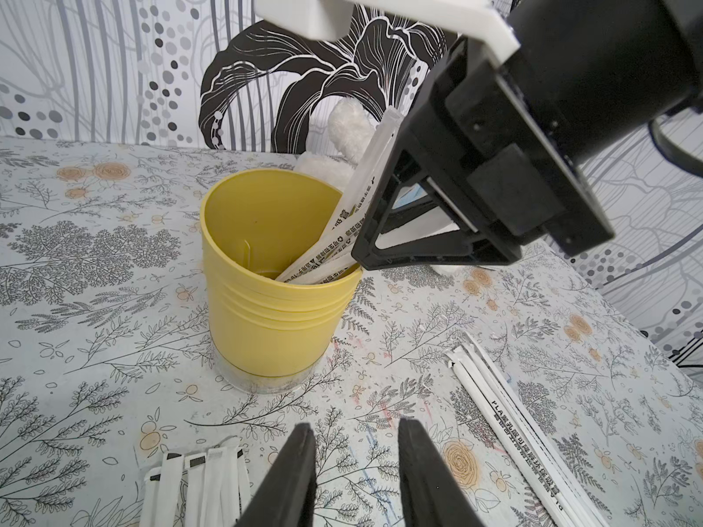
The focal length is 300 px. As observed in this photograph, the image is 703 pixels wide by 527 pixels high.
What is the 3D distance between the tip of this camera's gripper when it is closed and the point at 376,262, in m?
0.09

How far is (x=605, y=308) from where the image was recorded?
1.829ft

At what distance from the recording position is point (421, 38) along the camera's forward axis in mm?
581

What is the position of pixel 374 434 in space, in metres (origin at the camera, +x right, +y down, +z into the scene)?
(0.022, 0.152, 0.280)

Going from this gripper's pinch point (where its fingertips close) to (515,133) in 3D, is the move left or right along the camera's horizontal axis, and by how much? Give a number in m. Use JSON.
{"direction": "right", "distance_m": 0.046}

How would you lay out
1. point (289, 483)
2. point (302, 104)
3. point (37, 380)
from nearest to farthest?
point (289, 483) < point (37, 380) < point (302, 104)

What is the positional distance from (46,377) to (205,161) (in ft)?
1.10

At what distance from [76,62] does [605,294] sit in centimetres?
98.5

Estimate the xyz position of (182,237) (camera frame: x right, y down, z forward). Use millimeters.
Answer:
(-206, -30, 365)

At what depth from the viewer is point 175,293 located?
0.31m

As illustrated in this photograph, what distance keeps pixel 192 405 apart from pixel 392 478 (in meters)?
0.18

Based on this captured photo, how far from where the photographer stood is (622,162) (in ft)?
1.94

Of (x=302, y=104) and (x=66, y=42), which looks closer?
(x=66, y=42)

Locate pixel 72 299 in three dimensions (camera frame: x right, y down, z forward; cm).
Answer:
(-26.0, 3.1, 27.9)

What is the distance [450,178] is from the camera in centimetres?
10.7

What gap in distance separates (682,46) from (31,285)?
0.44 meters

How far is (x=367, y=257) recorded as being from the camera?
165mm

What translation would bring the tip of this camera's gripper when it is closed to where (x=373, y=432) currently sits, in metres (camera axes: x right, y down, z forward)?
(0.020, 0.099, 0.187)

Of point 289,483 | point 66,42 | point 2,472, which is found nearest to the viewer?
point 289,483

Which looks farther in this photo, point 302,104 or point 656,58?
point 302,104

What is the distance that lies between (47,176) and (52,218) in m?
0.07

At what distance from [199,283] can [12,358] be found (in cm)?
14.6

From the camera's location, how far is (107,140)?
46.2cm

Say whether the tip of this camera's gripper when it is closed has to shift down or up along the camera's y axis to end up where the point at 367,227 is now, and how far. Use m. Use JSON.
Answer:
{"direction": "up", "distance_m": 0.068}

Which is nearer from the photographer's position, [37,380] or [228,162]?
[37,380]

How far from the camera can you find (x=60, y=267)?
0.30m

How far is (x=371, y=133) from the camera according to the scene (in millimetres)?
488
